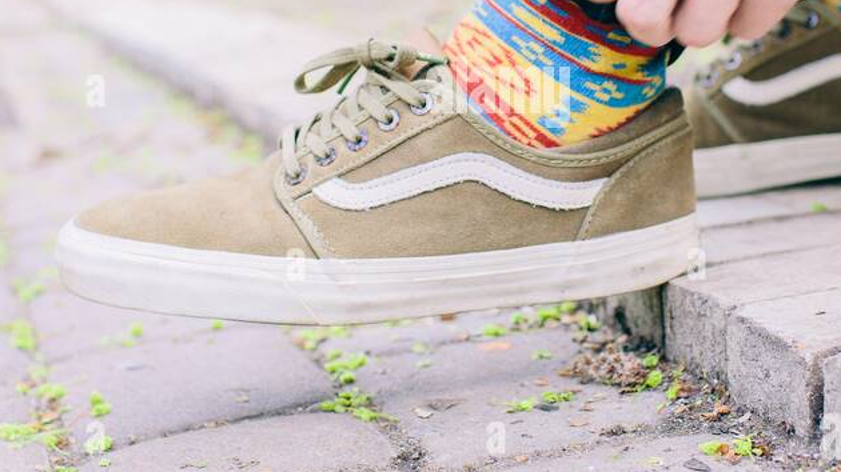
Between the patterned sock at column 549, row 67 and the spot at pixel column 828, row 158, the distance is 24 cm.
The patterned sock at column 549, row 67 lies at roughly 96 cm from the camera.
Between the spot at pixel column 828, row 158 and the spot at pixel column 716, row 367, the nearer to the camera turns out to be the spot at pixel column 716, row 367.
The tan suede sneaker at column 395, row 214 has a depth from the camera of 96 cm.
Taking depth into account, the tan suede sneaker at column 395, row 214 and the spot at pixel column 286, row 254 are 5 cm apart.
